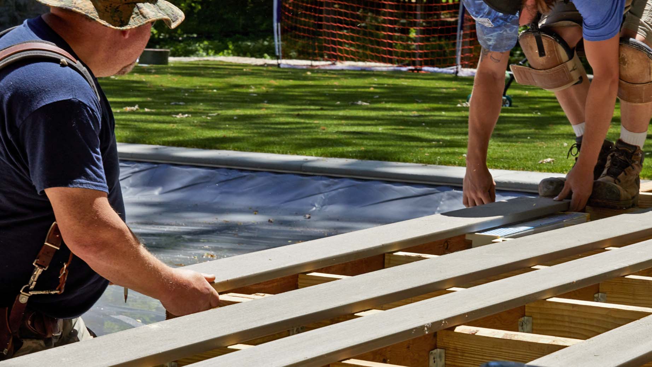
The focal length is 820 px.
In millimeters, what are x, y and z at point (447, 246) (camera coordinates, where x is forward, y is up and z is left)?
(3490, -268, -516)

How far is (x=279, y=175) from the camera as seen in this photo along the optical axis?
20.9ft

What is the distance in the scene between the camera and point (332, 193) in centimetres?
600

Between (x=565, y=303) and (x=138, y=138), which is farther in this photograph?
(x=138, y=138)

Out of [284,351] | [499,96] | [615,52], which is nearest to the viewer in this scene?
[284,351]

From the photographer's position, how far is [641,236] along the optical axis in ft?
11.1

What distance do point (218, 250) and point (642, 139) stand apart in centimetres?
241

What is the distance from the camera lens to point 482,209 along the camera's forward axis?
150 inches

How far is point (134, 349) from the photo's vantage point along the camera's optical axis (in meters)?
2.00

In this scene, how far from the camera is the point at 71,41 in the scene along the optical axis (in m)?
2.23

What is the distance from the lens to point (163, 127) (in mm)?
8664

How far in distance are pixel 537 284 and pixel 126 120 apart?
24.3 ft

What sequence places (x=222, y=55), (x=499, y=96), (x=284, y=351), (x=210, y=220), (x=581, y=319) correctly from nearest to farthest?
(x=284, y=351)
(x=581, y=319)
(x=499, y=96)
(x=210, y=220)
(x=222, y=55)

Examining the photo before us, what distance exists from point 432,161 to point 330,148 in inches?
43.3

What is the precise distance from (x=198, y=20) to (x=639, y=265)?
24613 millimetres

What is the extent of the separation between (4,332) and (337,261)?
1203mm

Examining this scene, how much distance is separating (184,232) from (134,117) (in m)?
4.68

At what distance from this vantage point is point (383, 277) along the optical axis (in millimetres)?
2615

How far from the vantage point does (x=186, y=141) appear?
25.0 feet

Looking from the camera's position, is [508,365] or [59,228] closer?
[508,365]

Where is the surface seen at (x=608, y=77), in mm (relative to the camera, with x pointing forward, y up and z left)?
(3779, 487, -1297)

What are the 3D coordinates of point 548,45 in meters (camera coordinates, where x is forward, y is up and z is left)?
(4.31, 0.72, -1.17)
